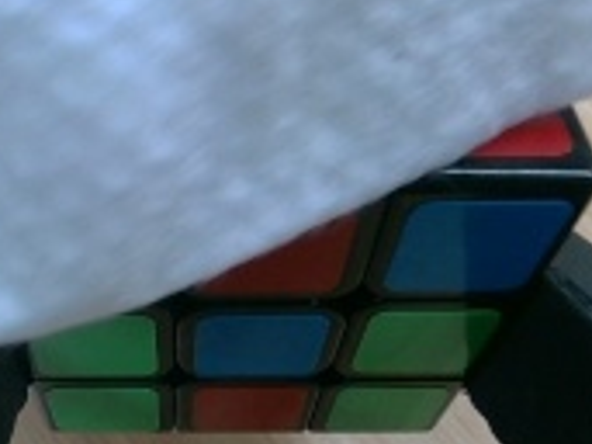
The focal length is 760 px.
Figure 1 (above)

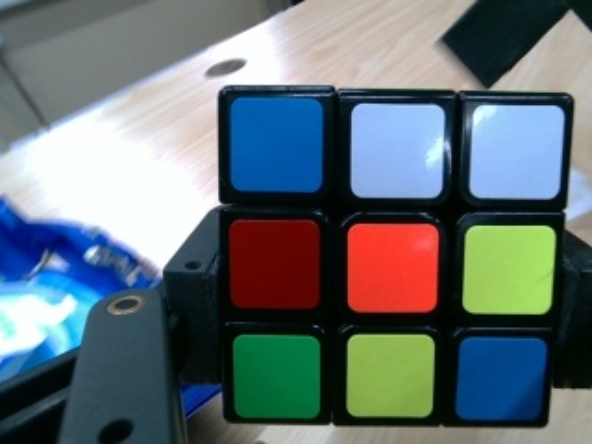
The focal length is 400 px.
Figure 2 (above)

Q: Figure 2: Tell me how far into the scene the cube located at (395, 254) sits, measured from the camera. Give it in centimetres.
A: The cube located at (395, 254) has a depth from the camera of 6.8 centimeters.
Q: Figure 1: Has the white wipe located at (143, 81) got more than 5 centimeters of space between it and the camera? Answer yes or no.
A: Yes.
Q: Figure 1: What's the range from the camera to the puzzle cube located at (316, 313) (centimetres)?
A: The camera is separated from the puzzle cube located at (316, 313) by 8.0 centimeters.
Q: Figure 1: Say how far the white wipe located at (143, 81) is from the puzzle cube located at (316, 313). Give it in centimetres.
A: The 3D distance between the white wipe located at (143, 81) and the puzzle cube located at (316, 313) comes to 3.1 centimeters.
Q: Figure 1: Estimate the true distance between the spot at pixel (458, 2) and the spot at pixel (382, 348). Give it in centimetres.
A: Taking depth into account, the spot at pixel (458, 2) and the spot at pixel (382, 348) are 3.9 centimeters apart.
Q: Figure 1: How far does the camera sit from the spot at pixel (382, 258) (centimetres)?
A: The z-distance from the camera to the spot at pixel (382, 258) is 7.4 centimeters.
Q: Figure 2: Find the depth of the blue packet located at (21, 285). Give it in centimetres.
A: The photo places the blue packet located at (21, 285) at a depth of 21.9 centimeters.
